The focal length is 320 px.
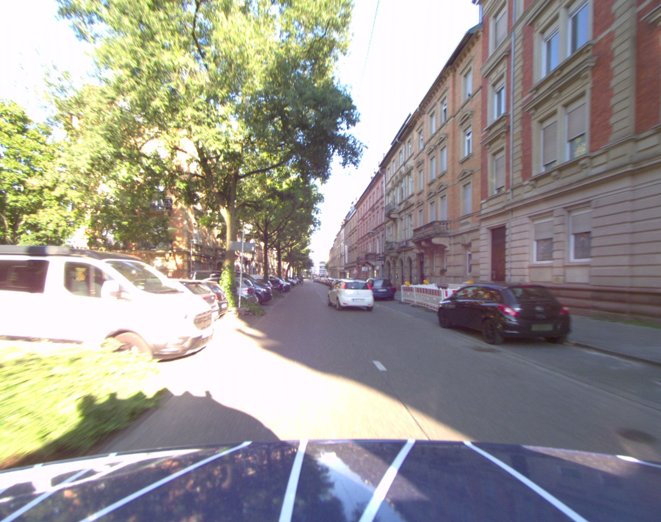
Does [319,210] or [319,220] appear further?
[319,220]

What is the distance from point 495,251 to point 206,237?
25439 mm

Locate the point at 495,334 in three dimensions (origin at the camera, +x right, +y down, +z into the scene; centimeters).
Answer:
(370, 169, 749)

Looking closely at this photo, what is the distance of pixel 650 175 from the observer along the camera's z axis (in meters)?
9.73

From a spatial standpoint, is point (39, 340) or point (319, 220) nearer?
point (39, 340)

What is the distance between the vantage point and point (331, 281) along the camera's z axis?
57.5 meters

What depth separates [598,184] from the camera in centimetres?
1098

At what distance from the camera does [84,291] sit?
473 centimetres

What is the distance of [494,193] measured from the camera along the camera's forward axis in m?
17.5

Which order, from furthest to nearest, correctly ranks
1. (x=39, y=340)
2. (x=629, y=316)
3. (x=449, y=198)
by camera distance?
(x=449, y=198)
(x=629, y=316)
(x=39, y=340)

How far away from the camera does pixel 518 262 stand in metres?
14.9

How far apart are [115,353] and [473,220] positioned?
18923mm

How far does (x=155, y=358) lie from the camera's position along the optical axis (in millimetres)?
4686

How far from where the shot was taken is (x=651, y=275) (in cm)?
950

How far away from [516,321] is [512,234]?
9.42m

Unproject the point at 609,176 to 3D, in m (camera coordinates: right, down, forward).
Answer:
(8.35, -2.52, 10.59)

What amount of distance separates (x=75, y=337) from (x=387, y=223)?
121 ft

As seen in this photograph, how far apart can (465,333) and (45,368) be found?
33.1 ft

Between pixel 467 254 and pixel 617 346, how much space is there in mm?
12912

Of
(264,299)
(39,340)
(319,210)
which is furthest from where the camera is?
(319,210)

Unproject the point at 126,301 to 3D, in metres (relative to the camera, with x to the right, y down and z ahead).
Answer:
(-3.28, 0.64, 4.77)

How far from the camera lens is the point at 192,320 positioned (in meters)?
5.29
